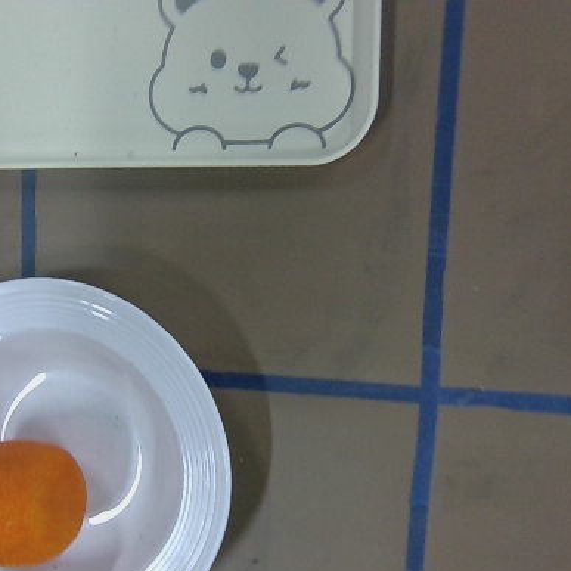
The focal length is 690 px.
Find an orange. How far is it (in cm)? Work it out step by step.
Position in the image: (16, 493)
Edges: (17, 440), (17, 565)
Size in the image = 565 - 440 = 125 px
Actual size ≈ 7.1 cm
Distance from the camera = focal length · actual size / size in the image = 690 · 7.1 / 125 = 39.2 cm
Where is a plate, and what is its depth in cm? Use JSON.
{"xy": [50, 360], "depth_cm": 41.9}
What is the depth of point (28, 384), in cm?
43.0
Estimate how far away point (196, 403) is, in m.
0.383
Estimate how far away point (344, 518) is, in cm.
40.1
